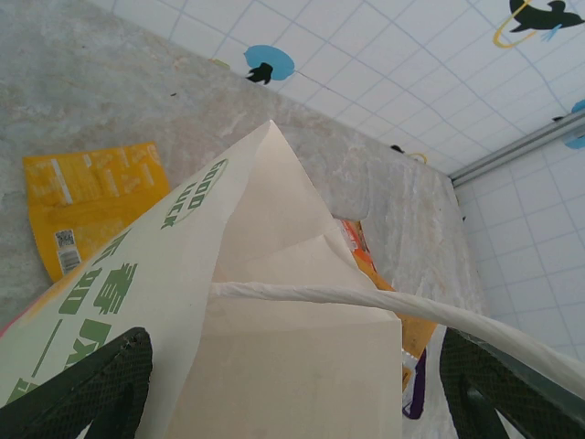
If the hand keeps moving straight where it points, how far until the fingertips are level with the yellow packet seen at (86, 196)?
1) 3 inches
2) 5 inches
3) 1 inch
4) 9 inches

4

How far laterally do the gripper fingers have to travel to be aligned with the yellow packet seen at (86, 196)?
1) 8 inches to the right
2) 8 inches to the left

2

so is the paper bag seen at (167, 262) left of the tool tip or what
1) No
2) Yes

2

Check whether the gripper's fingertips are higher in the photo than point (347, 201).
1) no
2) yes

1

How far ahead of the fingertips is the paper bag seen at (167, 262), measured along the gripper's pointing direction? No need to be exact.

1 inch

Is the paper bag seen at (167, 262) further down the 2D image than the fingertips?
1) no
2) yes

1

